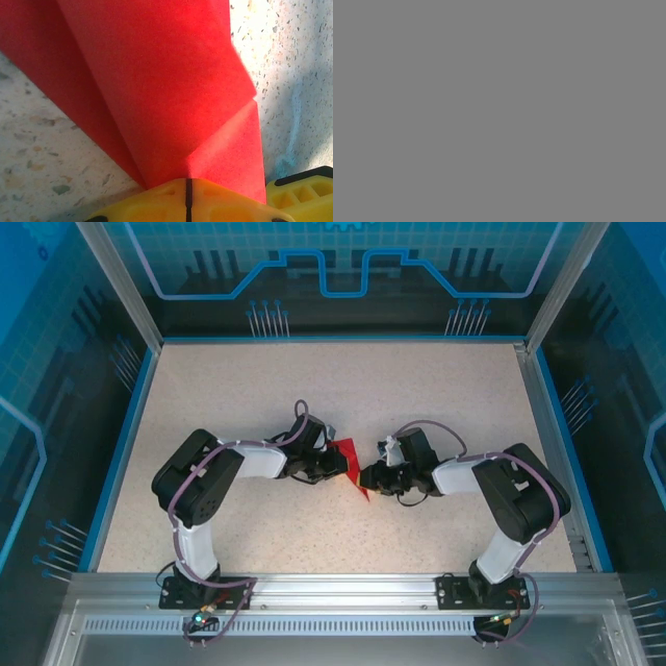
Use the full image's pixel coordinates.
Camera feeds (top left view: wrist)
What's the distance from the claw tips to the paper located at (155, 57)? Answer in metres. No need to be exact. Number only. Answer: 0.05
